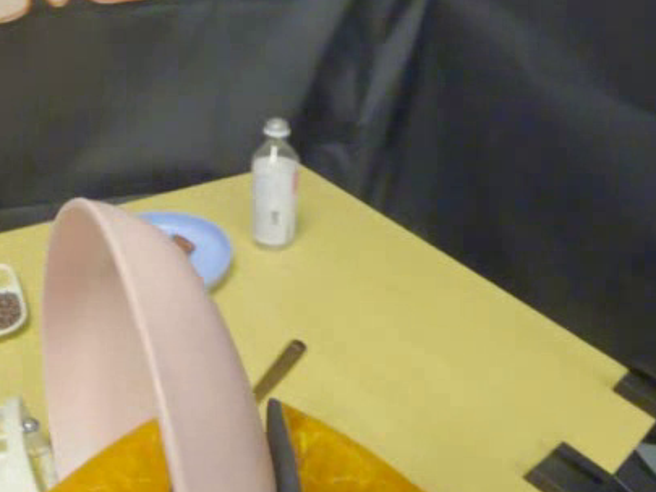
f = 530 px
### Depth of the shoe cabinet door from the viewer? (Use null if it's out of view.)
null

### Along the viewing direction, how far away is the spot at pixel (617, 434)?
around 46.8 centimetres

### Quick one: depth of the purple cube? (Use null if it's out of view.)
null

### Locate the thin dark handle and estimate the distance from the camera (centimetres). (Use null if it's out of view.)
(282, 368), 54.4 centimetres

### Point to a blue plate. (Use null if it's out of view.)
(204, 238)

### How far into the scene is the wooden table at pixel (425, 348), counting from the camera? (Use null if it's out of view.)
around 58.9 centimetres

